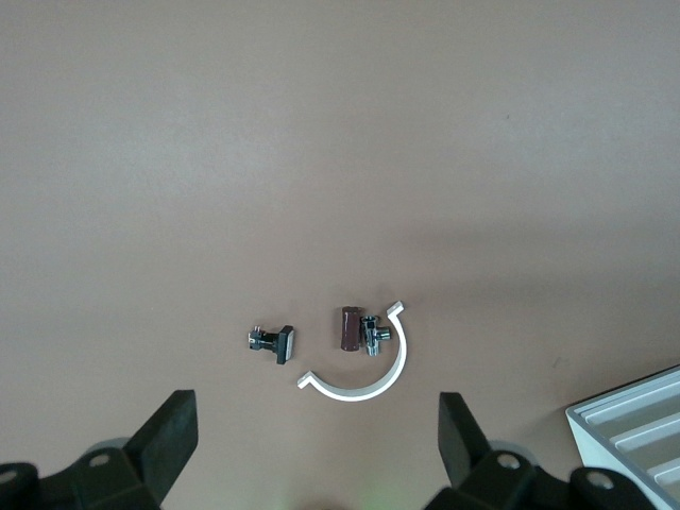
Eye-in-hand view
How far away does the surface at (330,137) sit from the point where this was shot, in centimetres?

57.3 cm

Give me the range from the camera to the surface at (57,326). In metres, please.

0.613 m

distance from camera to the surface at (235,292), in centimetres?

61.0 cm

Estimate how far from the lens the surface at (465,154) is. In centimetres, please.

58.1 cm

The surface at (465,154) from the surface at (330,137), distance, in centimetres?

19.2 cm

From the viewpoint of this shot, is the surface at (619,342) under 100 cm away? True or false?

true

